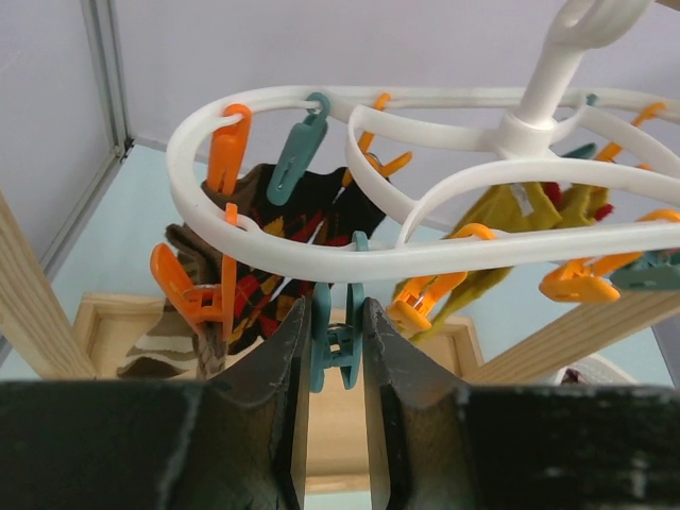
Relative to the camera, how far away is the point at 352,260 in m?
0.132

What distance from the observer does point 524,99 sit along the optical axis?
0.590 feet

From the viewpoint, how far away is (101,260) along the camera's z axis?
60.0cm

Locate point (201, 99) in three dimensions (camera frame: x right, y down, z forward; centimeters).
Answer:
(-23.2, -26.0, 67.4)

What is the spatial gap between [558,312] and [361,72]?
0.598 meters

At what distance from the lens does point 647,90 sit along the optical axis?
61.0 cm

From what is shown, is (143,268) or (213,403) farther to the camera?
(143,268)

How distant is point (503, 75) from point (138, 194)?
59.8cm

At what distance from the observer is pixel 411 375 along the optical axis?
0.264ft

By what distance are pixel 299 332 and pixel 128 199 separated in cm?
66.6

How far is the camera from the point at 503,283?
0.827 m

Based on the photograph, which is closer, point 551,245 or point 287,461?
point 287,461

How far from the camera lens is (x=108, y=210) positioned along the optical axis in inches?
25.48

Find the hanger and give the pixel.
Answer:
(445, 253)

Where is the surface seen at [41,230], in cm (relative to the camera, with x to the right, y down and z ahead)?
(-43.1, -4.1, 58.6)

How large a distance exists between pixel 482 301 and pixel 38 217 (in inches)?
28.89

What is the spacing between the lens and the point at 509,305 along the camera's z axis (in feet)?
2.623

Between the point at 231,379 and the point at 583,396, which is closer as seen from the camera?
the point at 583,396

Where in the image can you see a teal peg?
[336, 341]
